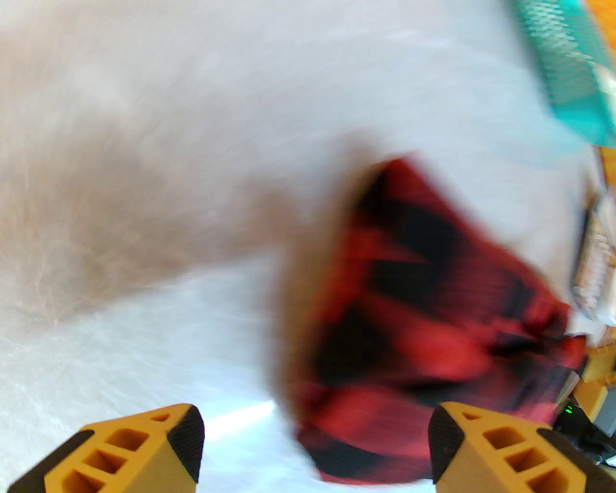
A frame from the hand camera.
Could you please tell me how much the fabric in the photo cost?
I'm sorry, but the photo doesn't show what the fabric cost.

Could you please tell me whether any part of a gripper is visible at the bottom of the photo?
Yes, it is.

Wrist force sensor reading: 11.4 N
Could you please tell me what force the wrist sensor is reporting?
11.4 N

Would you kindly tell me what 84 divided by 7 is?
It is 12.

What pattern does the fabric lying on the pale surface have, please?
It has a checked pattern of red and black.

Which has the larger depth value, the surface at [174, 428] or the shirt at pixel [424, 308]?
shirt at pixel [424, 308]

